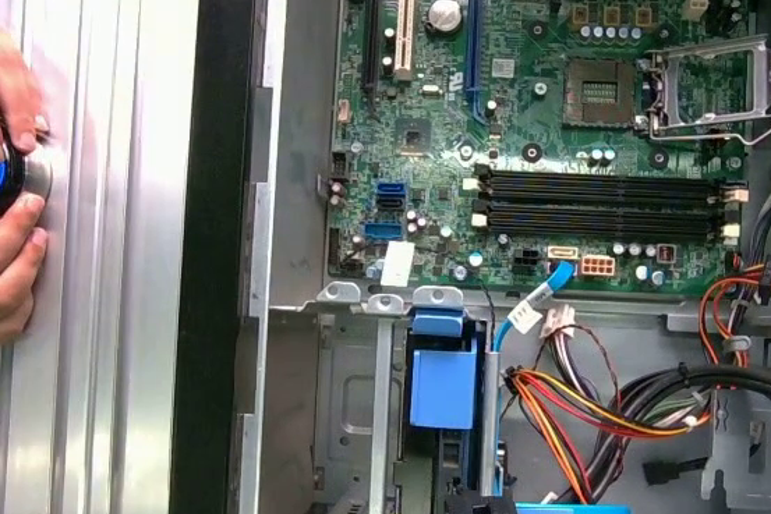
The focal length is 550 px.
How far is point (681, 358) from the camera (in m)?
0.331
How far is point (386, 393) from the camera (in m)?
0.191
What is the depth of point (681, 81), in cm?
32.3
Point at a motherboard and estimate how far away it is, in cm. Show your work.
Position in the image: (499, 95)
Endpoints: (334, 119), (740, 131)
Size in the image = sqrt((740 - 334)^2 + (131 - 119)^2) = 406 px
Actual size: about 23.4 cm
Depth = focal length * actual size / size in the image = 550 * 23.4 / 406 = 31.7 cm
